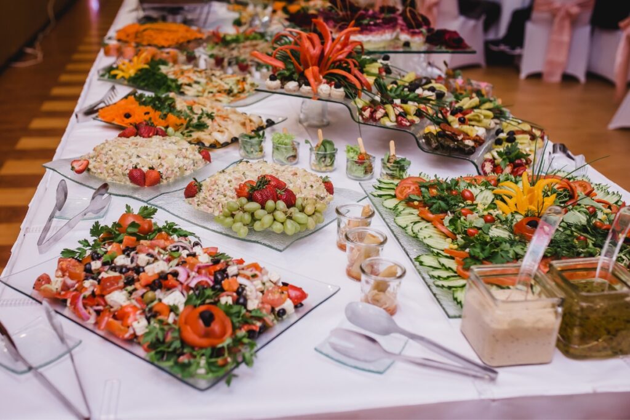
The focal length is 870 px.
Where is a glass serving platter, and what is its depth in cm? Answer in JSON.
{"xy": [411, 129], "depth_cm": 174.4}
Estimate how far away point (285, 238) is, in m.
1.417
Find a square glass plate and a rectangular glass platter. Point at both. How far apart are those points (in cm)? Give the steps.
Square glass plate: pixel (254, 237), depth ≈ 141.9 cm
Rectangular glass platter: pixel (413, 253), depth ≈ 139.3 cm
Difference across the image ≈ 25.9 cm
Depth difference = 141.9 - 139.3 = 2.6 cm
Total distance = √(difference across the image² + depth difference²) = √(25.9² + 2.6²) = 26.0 cm
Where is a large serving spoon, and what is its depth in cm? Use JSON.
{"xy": [377, 352], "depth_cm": 115.6}
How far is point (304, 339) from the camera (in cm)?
121.2
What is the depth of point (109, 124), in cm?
195.2
